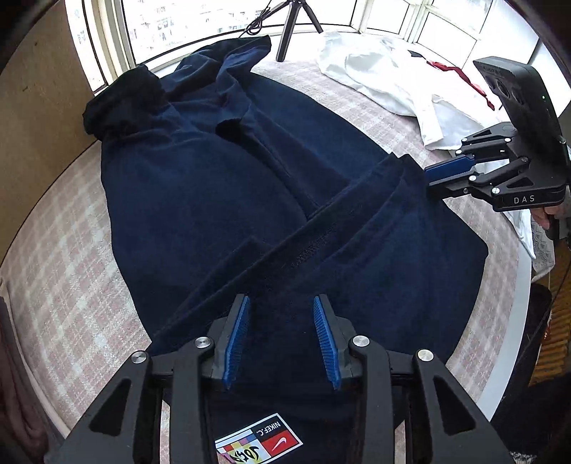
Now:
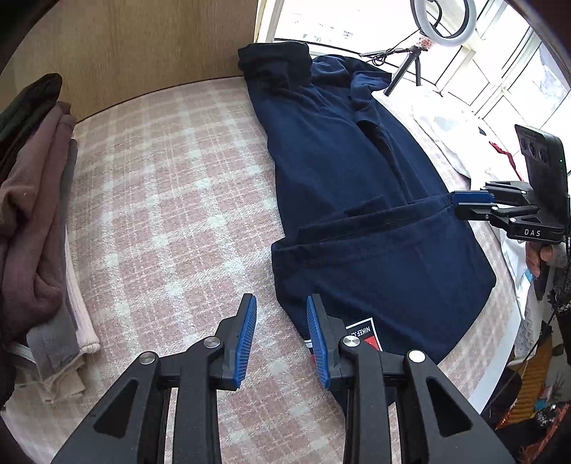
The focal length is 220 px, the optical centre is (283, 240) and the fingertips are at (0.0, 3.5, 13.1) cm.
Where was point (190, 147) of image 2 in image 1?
[66, 263]
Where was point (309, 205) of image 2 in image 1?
[159, 293]
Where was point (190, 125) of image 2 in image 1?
[62, 232]
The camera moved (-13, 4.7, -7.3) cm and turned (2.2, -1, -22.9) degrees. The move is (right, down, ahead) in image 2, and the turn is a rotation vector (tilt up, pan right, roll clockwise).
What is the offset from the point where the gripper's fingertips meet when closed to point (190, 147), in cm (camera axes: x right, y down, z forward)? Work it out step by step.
Same point in image 1: (66, 263)
Lens distortion: too large to triangulate
Depth ≈ 23.9 cm
Right of the camera ≈ -11.6 cm
Down from the camera ≈ -11.6 cm
From the fingertips = (right, down, depth) - fingertips = (-11.6, -11.6, 23.9) - (0.0, 3.5, 13.1) = (-11.6, -15.1, 10.8) cm
If I closed now, would that point be between the fingertips? no
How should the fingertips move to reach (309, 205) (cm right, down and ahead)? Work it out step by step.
Same point in image 1: (159, 293)
Lens distortion: too large to triangulate
Depth ≈ 21.8 cm
Right of the camera = (x - centre x) * depth / focal length = (309 - 283) * 21.8 / 220 = 2.6 cm
Down from the camera = (y - centre y) * depth / focal length = (205 - 240) * 21.8 / 220 = -3.5 cm
From the fingertips = (right, down, depth) - fingertips = (2.6, -3.5, 21.8) - (0.0, 3.5, 13.1) = (2.6, -7.0, 8.7) cm
If I closed now, would that point be between the fingertips? no
